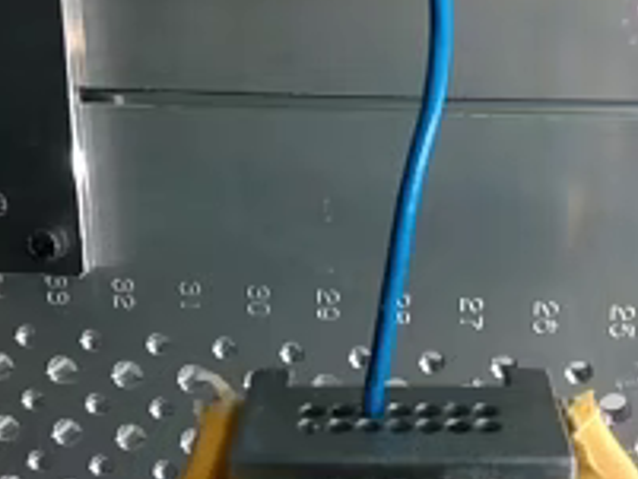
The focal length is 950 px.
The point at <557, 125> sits 24.1 centimeters from the camera.
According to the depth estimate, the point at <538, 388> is 12.3 centimeters from the camera.
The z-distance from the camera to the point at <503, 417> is 11.6 centimeters.
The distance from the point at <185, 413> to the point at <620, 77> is 15.3 centimeters.
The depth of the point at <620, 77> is 23.5 centimeters.
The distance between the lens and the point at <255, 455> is 11.2 centimeters.
